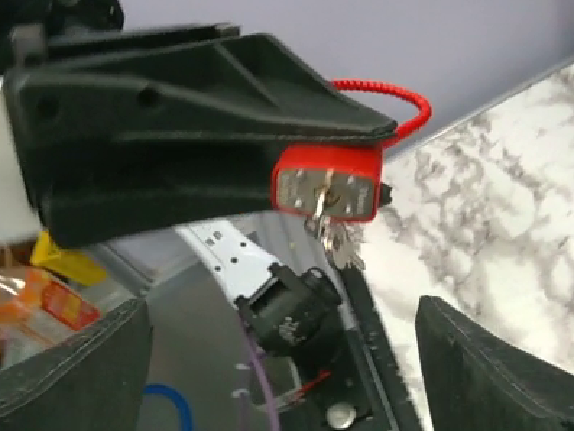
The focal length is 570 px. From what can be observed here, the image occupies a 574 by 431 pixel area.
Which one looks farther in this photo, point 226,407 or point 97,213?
point 226,407

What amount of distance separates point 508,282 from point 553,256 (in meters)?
0.054

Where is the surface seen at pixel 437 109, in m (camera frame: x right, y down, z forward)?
(0.219, -0.154, 0.825)

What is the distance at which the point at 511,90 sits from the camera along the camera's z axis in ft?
2.573

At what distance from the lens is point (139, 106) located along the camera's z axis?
0.192 m

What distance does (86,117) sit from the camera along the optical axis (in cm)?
19.0

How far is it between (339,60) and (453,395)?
26.97 inches

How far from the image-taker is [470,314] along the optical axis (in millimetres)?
598

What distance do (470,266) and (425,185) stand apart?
0.150 meters

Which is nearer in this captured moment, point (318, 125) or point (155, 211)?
point (318, 125)

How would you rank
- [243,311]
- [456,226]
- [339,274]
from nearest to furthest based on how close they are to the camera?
1. [243,311]
2. [456,226]
3. [339,274]

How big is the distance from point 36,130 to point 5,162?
0.030 m

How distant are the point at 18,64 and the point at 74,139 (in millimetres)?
30

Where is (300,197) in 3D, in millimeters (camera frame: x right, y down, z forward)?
(4, -5, 177)

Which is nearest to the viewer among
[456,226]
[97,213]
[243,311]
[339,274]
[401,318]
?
[97,213]

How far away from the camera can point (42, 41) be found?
7.78 inches

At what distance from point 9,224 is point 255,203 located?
9.5cm

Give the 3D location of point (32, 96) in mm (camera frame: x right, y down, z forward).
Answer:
(-80, -38, 183)

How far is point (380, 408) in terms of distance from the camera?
1.915ft

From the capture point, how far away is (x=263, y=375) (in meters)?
0.645

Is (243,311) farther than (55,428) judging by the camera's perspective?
Yes

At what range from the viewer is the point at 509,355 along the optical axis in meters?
0.097

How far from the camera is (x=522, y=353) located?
0.097 metres
